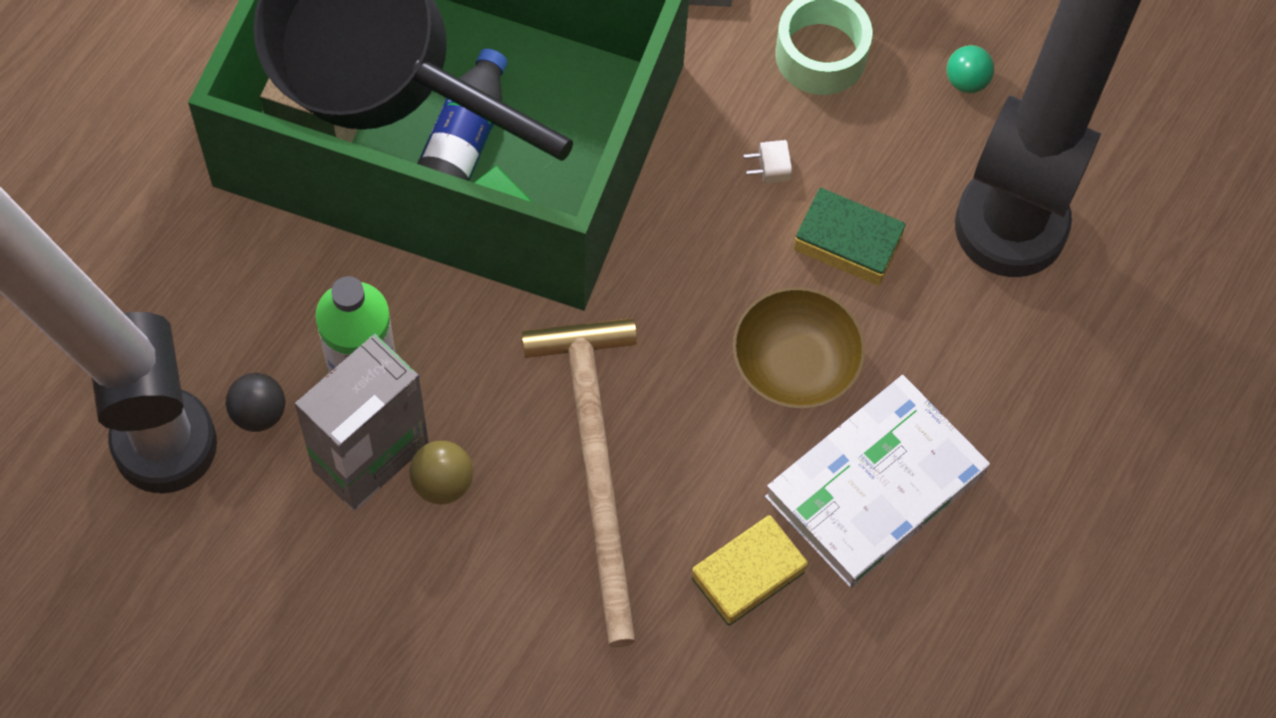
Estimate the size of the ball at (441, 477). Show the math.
True span ≈ 5.9 cm
Edge pixels: (441, 441), (441, 504)
Span in the image = 504 − 441 = 63 px
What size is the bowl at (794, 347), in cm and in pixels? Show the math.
True span ≈ 12.8 cm
Edge pixels: (733, 347), (864, 347)
Span in the image = 864 − 733 = 131 px
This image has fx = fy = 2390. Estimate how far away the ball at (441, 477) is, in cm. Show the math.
Depth = focal length × true span / span in the image = 2390 × 5.9 / 63 = 223.8 cm
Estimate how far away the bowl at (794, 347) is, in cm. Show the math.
Depth = focal length × true span / span in the image = 2390 × 12.8 / 131 = 233.5 cm
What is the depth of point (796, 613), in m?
2.252
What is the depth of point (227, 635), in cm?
222.9
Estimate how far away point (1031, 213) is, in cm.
232.2
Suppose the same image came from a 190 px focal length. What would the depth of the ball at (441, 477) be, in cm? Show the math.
Depth = focal length × true span / span in the image = 190 × 5.9 / 63 = 17.8 cm
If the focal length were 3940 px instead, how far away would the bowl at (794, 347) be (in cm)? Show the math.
Depth = focal length × true span / span in the image = 3940 × 12.8 / 131 = 385.0 cm
